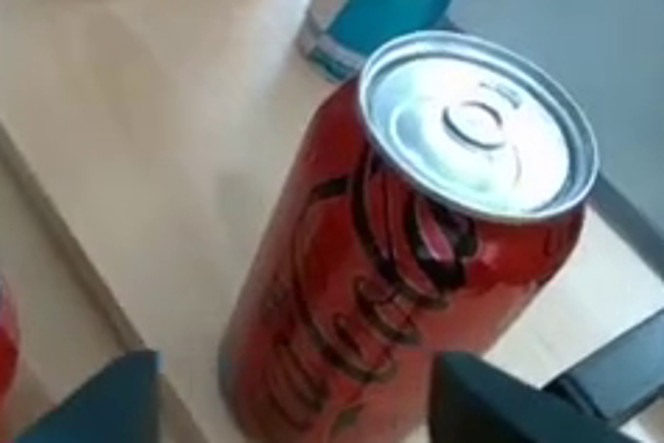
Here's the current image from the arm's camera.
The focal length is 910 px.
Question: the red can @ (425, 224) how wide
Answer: approximately 6.0 centimeters

